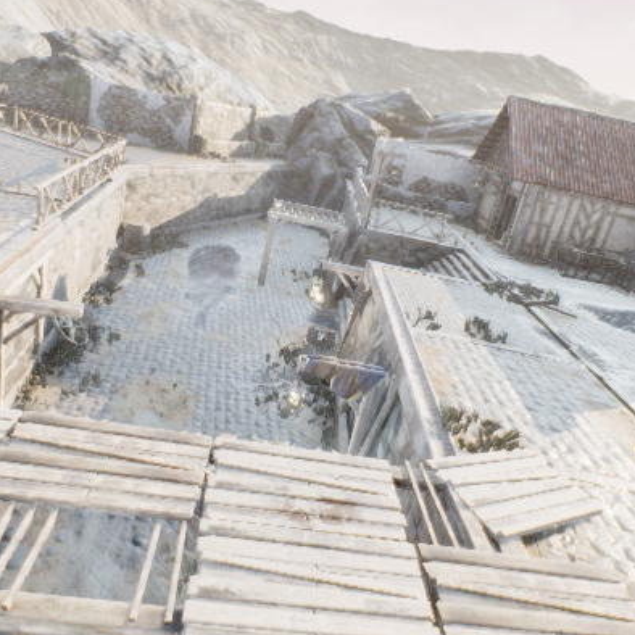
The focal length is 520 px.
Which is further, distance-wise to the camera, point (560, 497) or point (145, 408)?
point (145, 408)

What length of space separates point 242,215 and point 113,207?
11552 mm

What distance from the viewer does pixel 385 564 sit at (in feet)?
16.5

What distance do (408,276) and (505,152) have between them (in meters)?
10.9

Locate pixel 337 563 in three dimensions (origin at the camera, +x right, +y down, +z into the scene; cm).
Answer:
(17, 217, 491)

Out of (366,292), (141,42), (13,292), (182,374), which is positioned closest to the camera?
(13,292)

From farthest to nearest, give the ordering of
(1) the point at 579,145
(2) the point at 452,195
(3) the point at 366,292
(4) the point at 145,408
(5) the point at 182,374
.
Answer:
(2) the point at 452,195 > (1) the point at 579,145 > (3) the point at 366,292 > (5) the point at 182,374 > (4) the point at 145,408

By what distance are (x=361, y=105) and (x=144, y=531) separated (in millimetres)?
35910

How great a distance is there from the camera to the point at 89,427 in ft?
18.8

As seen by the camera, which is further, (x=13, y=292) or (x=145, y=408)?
(x=145, y=408)

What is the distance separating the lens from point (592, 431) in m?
8.75

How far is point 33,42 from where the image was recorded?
29.0 m

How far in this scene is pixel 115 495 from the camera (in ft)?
16.5

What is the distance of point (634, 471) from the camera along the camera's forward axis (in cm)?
791

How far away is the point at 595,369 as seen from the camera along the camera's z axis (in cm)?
1108

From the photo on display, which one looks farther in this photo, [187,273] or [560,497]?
[187,273]

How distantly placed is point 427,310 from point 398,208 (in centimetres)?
1475

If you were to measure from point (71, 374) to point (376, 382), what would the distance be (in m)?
7.76

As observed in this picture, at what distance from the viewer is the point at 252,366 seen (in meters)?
14.9

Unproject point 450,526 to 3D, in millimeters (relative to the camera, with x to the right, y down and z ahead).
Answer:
(1459, 2259, 6018)

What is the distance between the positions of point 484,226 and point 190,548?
19742mm

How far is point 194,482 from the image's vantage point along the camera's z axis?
17.6ft

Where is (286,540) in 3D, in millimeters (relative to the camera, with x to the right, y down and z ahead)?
(-296, 2009, 4974)
